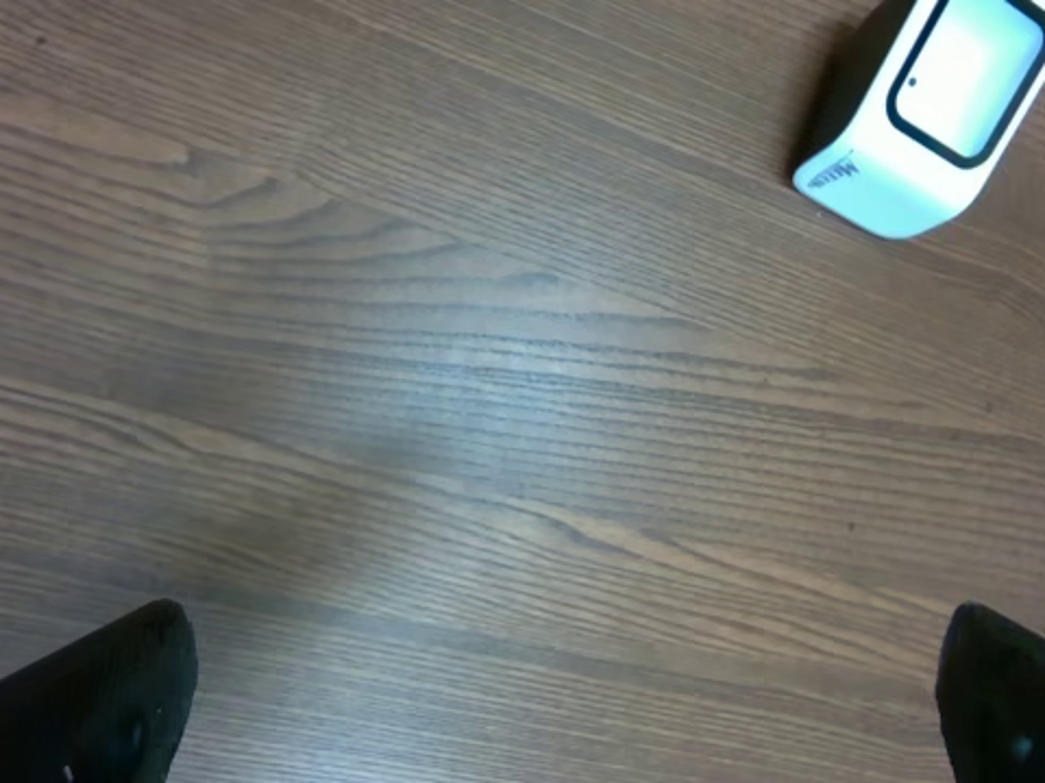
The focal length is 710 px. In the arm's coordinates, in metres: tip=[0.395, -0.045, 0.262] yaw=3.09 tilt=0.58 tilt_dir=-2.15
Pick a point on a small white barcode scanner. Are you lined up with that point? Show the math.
Small white barcode scanner: at (943, 64)
Where the gripper would land: (389, 477)
Offset right in the image ≈ 0.269 m
Offset up in the image ≈ 0.215 m
Image right, in the arm's axes = (cos(yaw), sin(yaw)) = (cos(3.09), sin(3.09)) = (-0.999, 0.052)
Image up, in the arm's axes = (-sin(yaw), cos(yaw)) = (-0.052, -0.999)
Move = offset right × image right + offset up × image up = 0.269 × (-0.999, 0.052) + 0.215 × (-0.052, -0.999) = (-0.280, -0.201) m
Goal = tip + move = (0.395, -0.045) + (-0.280, -0.201) = (0.115, -0.246) m
Distance to move = √((-0.280)² + (-0.201)²) = 0.345 m
Lined up (within 0.02 m)? 0.345 ≥ 0.02, so no
